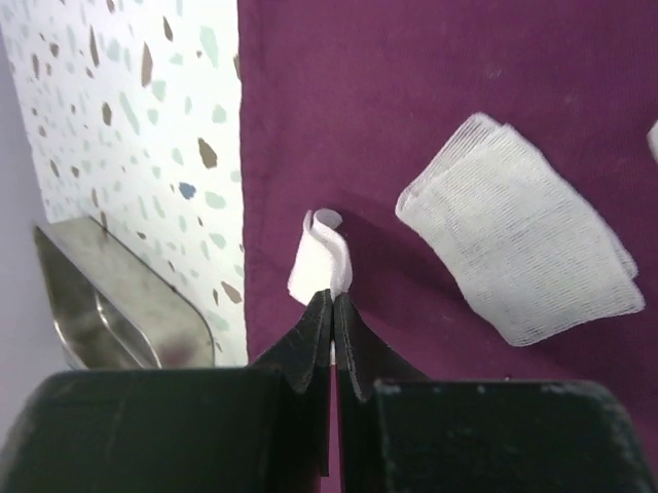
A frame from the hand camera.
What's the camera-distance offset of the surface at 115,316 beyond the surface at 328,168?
267mm.

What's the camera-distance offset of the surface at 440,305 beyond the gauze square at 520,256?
28mm.

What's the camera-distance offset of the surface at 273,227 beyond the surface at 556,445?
177mm.

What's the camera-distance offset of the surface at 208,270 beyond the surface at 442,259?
125mm.

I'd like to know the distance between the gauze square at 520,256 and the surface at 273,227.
120mm.

